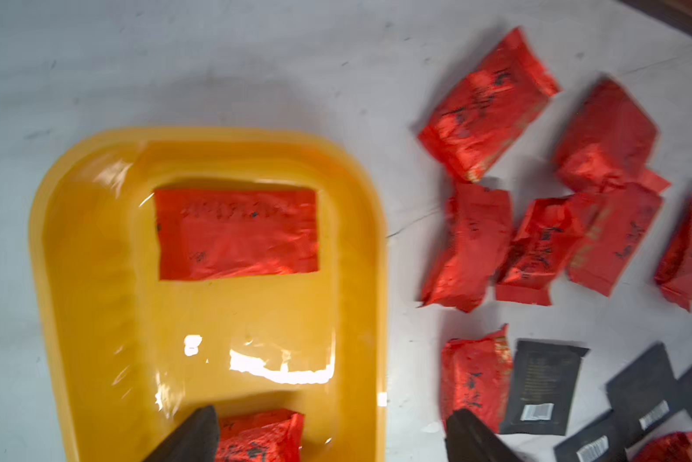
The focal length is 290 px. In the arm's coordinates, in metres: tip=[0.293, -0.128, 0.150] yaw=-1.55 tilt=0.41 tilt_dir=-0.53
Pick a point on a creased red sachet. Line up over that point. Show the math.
Creased red sachet: pixel (498, 99)
Going straight down, the gripper lands at: (298, 310)
Gap right in the picture ~ 0.137 m
Gap up in the picture ~ 0.137 m
Picture right, in the arm's axes = (cos(yaw), sin(yaw)) = (cos(-1.55), sin(-1.55)) = (0.021, -1.000)
Picture up, in the arm's axes = (-sin(yaw), cos(yaw)) = (1.000, 0.021)
Move = gap right * picture right + gap up * picture up = 0.137 * (0.021, -1.000) + 0.137 * (1.000, 0.021) = (0.140, -0.134) m
Goal = tip + move = (0.293, -0.128) + (0.140, -0.134) = (0.433, -0.262) m
Distance to move = sqrt(0.140**2 + (-0.134)**2) = 0.194 m
Lined up before moving (within 0.02 m)? 0.194 >= 0.02, so no
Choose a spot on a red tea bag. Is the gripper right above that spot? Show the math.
Red tea bag: pixel (257, 457)
Going straight down, the gripper lands at: (298, 310)
Gap right in the picture ~ -0.032 m
Gap up in the picture ~ -0.088 m
Picture right, in the arm's axes = (cos(yaw), sin(yaw)) = (cos(-1.55), sin(-1.55)) = (0.021, -1.000)
Picture up, in the arm's axes = (-sin(yaw), cos(yaw)) = (1.000, 0.021)
Move = gap right * picture right + gap up * picture up = -0.032 * (0.021, -1.000) + (-0.088) * (1.000, 0.021) = (-0.089, 0.030) m
Goal = tip + move = (0.293, -0.128) + (-0.089, 0.030) = (0.204, -0.098) m
Distance to move = sqrt((-0.089)**2 + 0.030**2) = 0.094 m
Lined up (within 0.02 m)? 0.094 >= 0.02, so no
